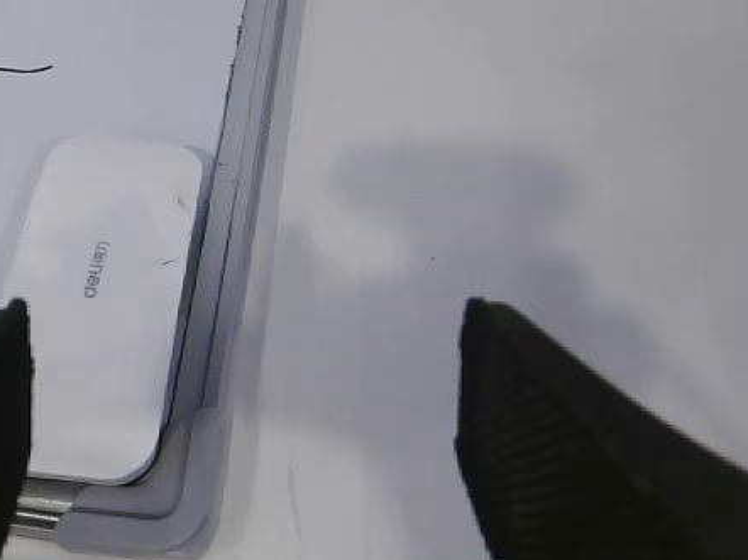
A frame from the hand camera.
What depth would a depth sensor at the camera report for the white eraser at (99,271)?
Approximately 29.7 centimeters.

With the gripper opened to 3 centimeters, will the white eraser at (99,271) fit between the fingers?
No.

